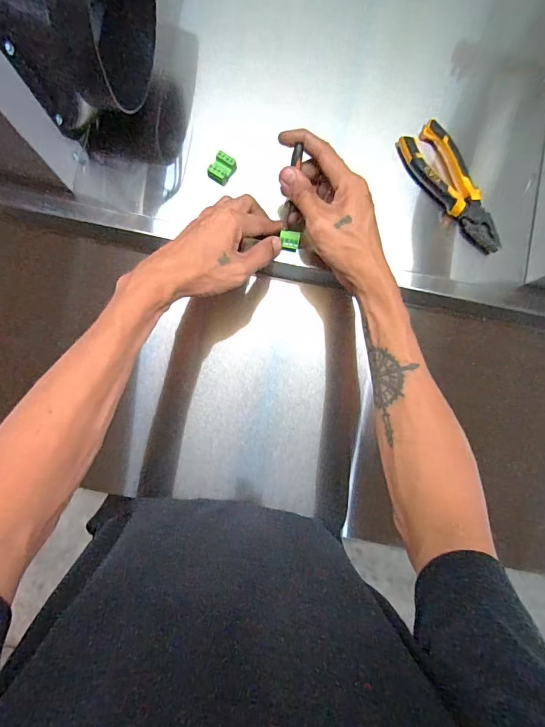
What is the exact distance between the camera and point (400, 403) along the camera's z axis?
35.9 centimetres

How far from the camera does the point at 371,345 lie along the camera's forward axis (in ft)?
1.262

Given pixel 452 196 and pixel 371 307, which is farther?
pixel 452 196

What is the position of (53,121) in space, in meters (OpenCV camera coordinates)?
(-0.211, -0.233, 0.385)

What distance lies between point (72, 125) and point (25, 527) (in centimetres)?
38.1

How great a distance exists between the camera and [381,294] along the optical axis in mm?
366

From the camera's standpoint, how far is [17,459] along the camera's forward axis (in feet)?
0.917

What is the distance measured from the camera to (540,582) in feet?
4.258

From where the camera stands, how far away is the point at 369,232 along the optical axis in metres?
0.367

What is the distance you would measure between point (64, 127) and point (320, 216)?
0.912 feet

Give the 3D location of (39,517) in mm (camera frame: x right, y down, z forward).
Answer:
(-168, 111, 288)

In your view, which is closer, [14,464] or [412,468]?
[14,464]

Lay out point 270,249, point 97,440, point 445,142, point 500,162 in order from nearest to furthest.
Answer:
point 97,440 → point 270,249 → point 445,142 → point 500,162

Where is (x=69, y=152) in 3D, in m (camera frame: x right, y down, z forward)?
(-0.214, -0.223, 0.421)

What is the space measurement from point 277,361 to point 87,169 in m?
0.314

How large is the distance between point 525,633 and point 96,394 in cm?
34.3

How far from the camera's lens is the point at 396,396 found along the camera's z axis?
0.366m

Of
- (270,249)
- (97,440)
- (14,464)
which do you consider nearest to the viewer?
(14,464)

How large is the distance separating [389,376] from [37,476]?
296mm

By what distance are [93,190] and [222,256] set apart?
0.236 meters

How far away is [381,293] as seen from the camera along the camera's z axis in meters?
0.366

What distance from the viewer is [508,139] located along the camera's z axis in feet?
1.797

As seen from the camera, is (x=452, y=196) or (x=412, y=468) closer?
(x=412, y=468)
